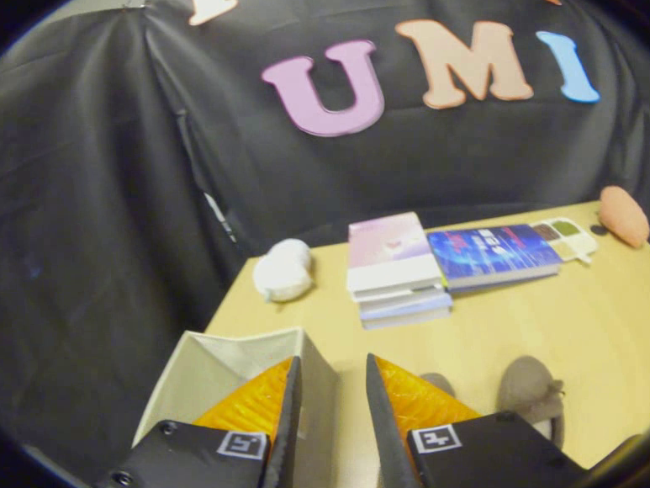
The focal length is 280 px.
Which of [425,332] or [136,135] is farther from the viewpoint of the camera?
[136,135]

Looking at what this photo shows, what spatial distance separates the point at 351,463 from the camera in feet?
0.869

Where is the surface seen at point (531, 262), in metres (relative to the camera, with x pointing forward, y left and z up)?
(0.449, -0.422, -0.039)

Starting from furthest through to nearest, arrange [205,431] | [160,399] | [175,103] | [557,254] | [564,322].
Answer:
[175,103], [557,254], [564,322], [160,399], [205,431]

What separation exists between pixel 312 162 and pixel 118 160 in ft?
1.963

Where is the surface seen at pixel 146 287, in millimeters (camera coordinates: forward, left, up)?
(628, 484, -128)

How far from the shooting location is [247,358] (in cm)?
35.7

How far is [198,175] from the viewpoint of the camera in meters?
0.877

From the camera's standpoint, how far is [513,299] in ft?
1.457

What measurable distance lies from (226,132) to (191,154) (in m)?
0.153

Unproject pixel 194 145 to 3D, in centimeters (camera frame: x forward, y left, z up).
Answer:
(83.6, 45.6, 39.7)

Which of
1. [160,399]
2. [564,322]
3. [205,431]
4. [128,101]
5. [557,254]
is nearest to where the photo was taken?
[205,431]

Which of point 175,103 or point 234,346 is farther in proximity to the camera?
point 175,103

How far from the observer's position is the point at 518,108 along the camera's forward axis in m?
0.589

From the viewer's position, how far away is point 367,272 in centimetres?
51.5

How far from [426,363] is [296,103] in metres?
0.841

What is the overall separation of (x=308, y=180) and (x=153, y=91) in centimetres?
66.9

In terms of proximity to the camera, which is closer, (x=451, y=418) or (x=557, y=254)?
(x=451, y=418)

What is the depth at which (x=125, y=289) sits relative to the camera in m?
0.565

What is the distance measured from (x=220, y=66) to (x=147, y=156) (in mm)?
413

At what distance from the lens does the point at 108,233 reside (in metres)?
0.539

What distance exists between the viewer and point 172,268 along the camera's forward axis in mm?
752

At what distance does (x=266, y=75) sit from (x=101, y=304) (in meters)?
0.867
